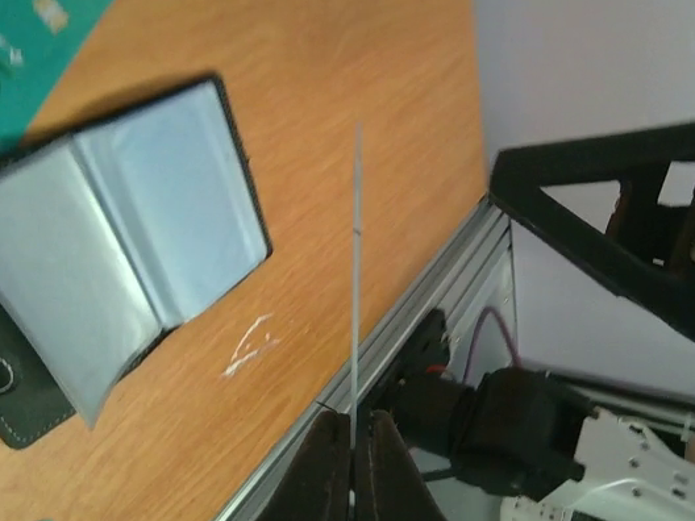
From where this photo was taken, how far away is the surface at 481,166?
Approximately 0.559 m

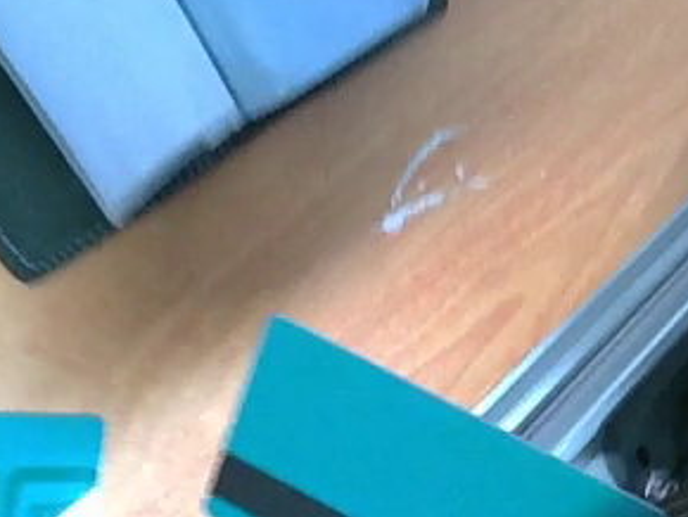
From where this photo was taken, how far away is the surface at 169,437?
Approximately 0.261 m

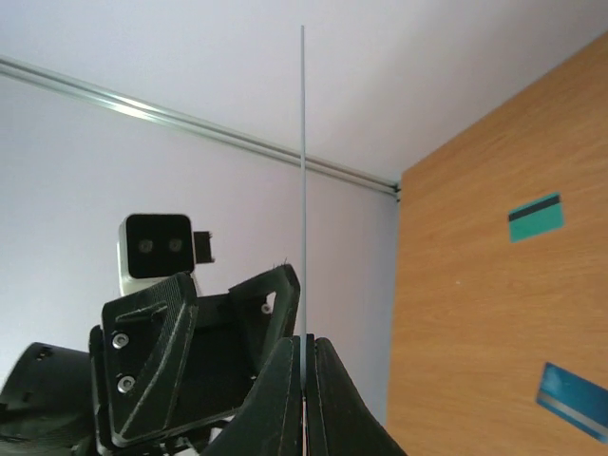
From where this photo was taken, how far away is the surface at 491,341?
Approximately 0.551 m

